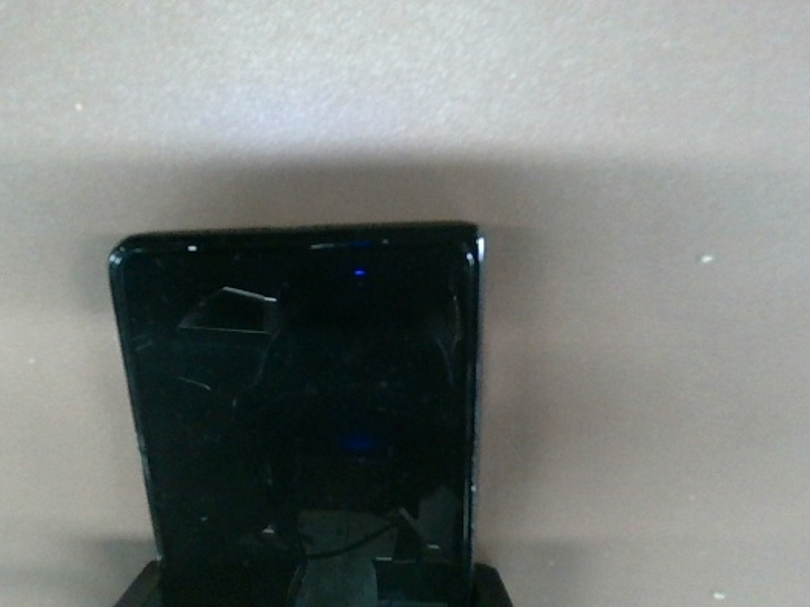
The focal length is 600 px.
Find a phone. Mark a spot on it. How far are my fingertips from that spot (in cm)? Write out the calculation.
Where the fingertips would meet: at (328, 589), depth ≈ 16.4 cm
Phone: at (304, 361), depth ≈ 11.8 cm
Ahead = object depth − fingertip depth = 11.8 − 16.4 = -4.6 cm
Right of the fingertips ≈ -0.2 cm
Down from the fingertips ≈ -6.2 cm
Straight-line distance = √(ahead² + right² + down²) = √((-4.6)² + (-0.2)² + (-6.2)²) = 7.7 cm
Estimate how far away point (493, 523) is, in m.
0.141
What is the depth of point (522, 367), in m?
0.127
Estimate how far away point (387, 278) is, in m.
0.112
